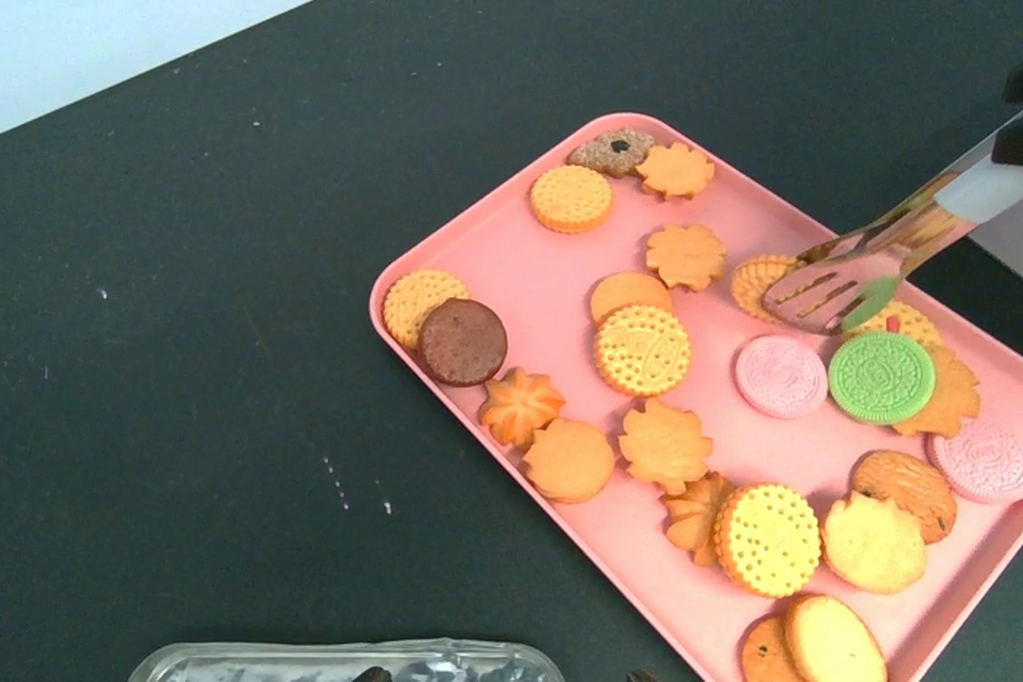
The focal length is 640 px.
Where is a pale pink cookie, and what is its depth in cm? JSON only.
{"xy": [778, 367], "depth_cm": 31.3}
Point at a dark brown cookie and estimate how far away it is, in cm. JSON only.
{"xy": [462, 335], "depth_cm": 31.3}
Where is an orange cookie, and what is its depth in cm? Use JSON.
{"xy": [685, 255], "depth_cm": 34.1}
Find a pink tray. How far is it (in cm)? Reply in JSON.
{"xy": [531, 270], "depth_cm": 35.9}
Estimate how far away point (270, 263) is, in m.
0.378
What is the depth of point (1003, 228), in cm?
33.3
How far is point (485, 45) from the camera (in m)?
0.460
